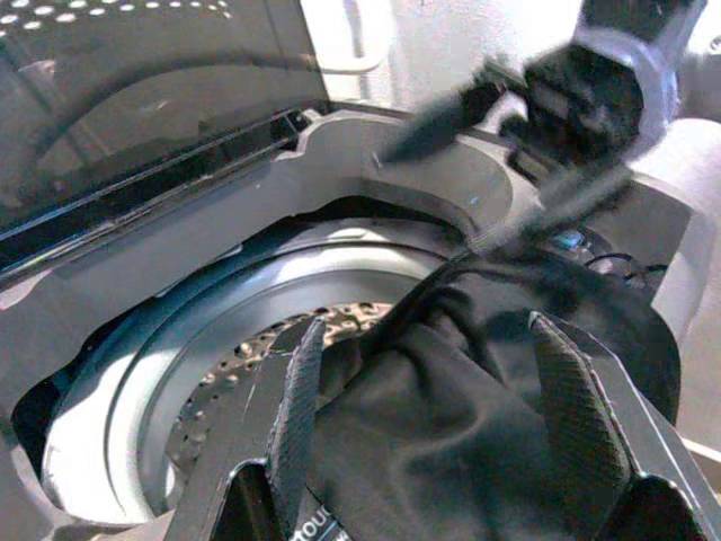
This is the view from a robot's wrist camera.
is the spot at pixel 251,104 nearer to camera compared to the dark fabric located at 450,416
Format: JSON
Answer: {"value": false}
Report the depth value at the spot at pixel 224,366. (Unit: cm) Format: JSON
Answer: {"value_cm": 56.2}
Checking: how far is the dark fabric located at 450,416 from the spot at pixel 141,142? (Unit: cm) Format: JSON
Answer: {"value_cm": 36.9}
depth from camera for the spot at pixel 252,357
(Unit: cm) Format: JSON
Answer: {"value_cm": 57.7}
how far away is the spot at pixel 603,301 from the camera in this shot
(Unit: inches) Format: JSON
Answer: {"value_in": 9.4}
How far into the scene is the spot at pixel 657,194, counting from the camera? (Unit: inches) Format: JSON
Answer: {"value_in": 11.8}
